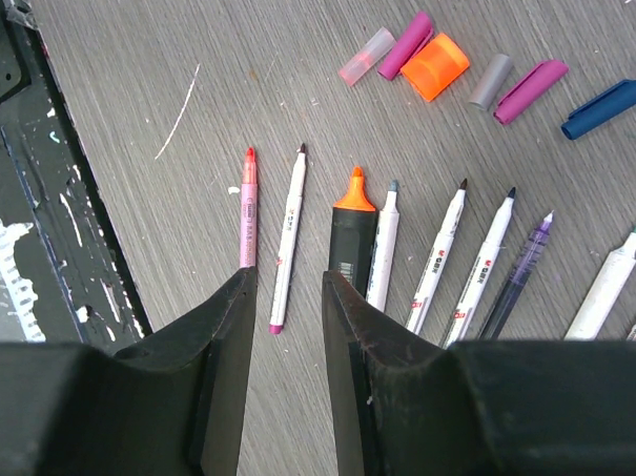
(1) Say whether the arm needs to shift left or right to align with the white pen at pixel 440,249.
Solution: Right
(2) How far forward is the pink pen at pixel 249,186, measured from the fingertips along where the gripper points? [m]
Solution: 0.126 m
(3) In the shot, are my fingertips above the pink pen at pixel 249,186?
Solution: No
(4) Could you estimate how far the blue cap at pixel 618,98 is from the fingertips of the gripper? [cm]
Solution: 20.8 cm
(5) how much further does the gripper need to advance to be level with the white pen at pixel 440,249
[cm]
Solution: 7.1 cm
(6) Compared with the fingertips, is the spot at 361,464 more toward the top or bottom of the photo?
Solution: Bottom
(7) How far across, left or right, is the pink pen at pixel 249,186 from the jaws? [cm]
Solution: Left: 2.9 cm
